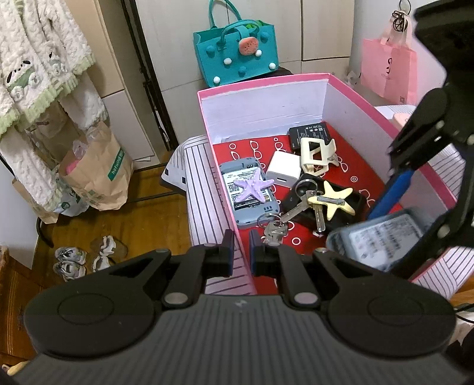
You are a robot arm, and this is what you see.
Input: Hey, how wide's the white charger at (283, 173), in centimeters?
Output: 4.3 centimeters
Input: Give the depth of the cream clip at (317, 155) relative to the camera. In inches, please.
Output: 11.4 inches
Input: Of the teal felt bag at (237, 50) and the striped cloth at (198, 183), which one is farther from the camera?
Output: the teal felt bag
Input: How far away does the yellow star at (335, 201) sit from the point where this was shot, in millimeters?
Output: 225 millimeters
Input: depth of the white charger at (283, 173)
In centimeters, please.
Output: 28.0 centimeters
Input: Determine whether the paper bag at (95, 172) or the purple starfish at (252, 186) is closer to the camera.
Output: the purple starfish
